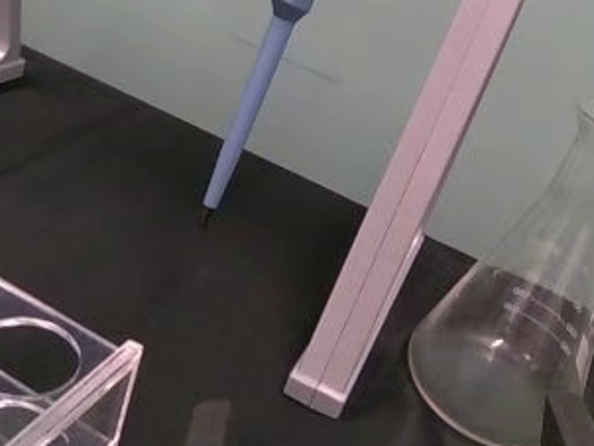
measured depth of the spot at <227, 358> (centimetres)	35
the spot at <408, 425> depth estimate (centimetres)	34
farther item, the spot at <168, 325> vs the spot at <4, 32>	spot at <4, 32>
the spot at <148, 285> to the spot at <319, 441> depth separation (centimetres)	5
depth of the spot at <593, 124> (centimetres)	29
distance between the spot at <593, 124> and the spot at <408, 425> (centimetres)	15
the spot at <4, 32> distance from the spot at <319, 441> (centimetres)	32
